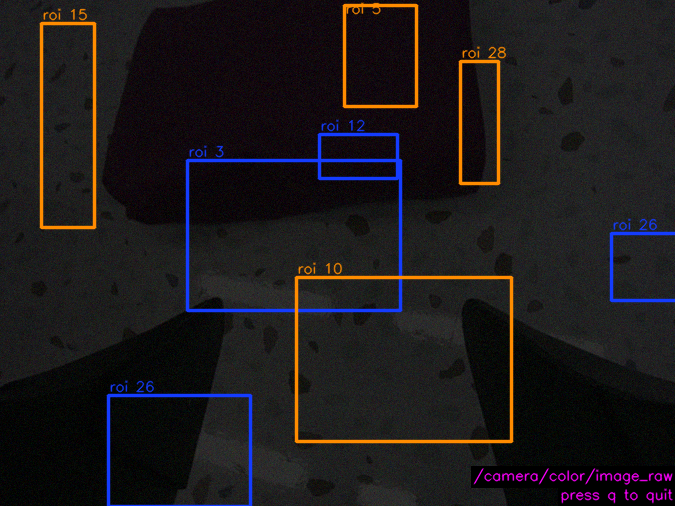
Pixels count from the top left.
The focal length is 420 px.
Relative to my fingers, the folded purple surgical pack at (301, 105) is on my left.
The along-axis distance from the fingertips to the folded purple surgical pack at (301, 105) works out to 189 millimetres.
